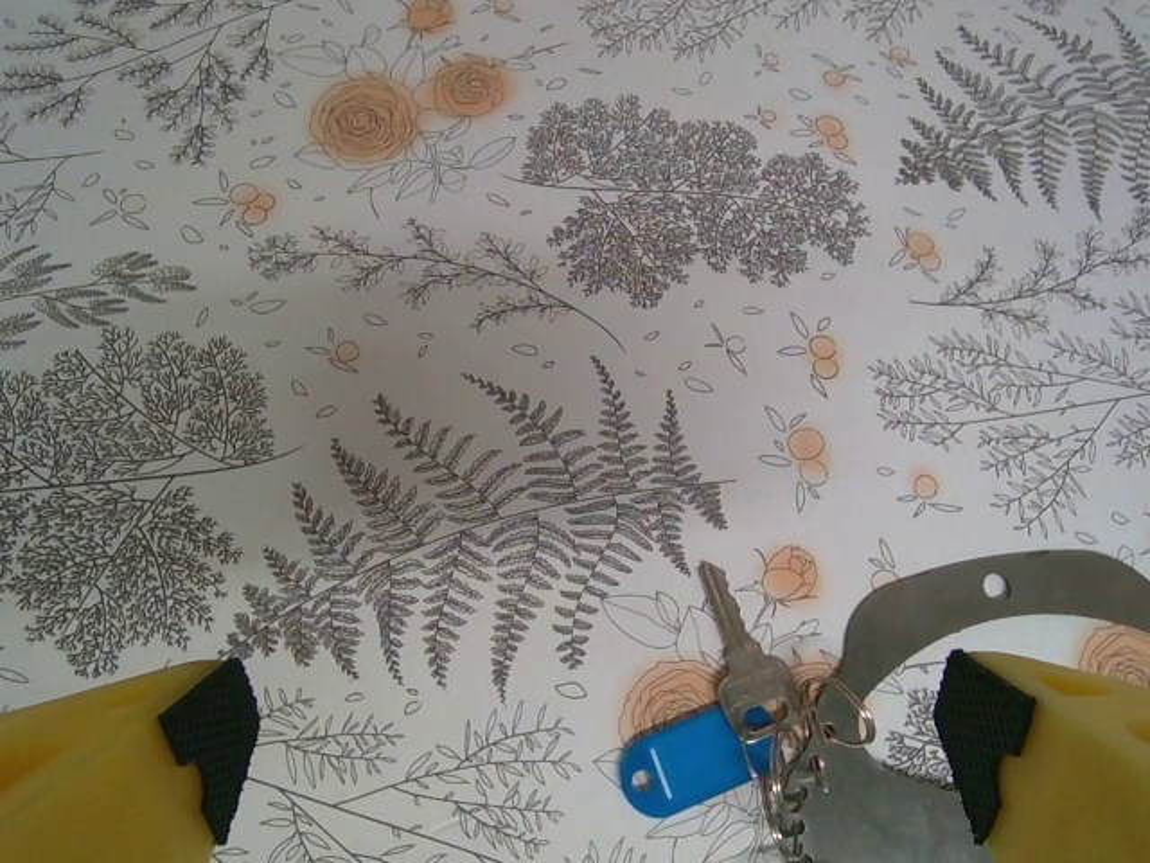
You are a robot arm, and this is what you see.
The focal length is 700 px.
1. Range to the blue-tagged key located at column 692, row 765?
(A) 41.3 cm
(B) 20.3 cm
B
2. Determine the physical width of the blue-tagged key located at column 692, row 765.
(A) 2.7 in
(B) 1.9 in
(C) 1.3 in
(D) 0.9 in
D
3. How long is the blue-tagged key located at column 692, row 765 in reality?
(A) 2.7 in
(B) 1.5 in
B
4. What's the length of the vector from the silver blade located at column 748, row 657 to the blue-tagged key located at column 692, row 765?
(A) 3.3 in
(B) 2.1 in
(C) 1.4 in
C
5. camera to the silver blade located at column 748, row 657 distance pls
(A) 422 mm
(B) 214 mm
B
